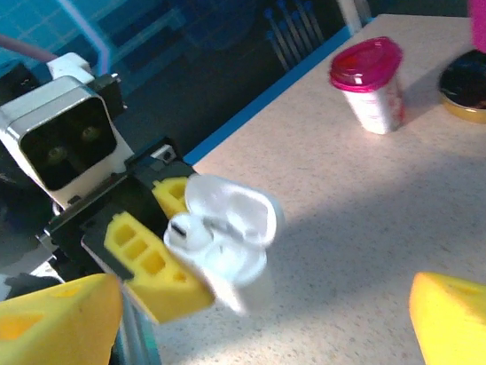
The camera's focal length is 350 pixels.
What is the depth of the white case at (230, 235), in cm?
15.2
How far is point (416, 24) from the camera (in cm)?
66.5
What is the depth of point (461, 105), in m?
0.44
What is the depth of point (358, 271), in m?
0.37
